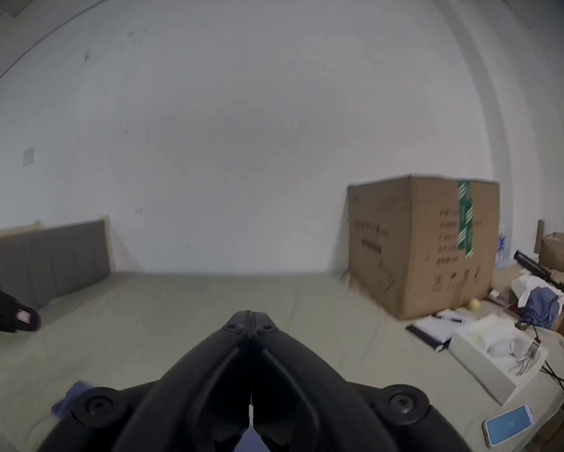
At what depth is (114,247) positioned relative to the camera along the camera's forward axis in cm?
116.1

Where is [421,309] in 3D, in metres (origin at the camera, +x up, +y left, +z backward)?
(-0.294, -0.513, -0.663)

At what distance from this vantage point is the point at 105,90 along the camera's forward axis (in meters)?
1.023

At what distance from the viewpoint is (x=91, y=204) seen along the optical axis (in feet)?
3.648

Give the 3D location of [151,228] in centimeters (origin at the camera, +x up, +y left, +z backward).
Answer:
(-2.0, 78.3, -116.9)

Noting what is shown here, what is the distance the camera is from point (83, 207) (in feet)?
3.630

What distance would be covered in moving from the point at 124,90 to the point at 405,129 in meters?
1.899

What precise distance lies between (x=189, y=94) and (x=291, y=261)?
3.855 feet

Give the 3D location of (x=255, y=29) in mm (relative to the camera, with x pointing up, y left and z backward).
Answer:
(1308, 121, -1074)

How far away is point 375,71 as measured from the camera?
115.7cm

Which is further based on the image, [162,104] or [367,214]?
[162,104]

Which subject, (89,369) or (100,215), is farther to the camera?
(100,215)

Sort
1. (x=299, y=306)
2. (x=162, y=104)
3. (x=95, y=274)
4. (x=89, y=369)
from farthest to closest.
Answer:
(x=162, y=104), (x=95, y=274), (x=299, y=306), (x=89, y=369)

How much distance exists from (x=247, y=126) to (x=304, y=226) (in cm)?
64.9

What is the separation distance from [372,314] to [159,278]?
1.089 metres

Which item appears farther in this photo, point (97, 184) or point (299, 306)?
point (97, 184)

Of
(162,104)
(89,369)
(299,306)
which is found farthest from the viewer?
(162,104)

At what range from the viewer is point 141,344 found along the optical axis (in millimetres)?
496

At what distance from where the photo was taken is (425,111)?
1.210 m

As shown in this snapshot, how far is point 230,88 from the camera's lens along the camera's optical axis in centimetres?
111.0

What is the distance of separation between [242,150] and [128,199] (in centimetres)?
78.3

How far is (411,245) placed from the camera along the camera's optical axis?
637 millimetres

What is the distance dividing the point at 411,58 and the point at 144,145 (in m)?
2.006
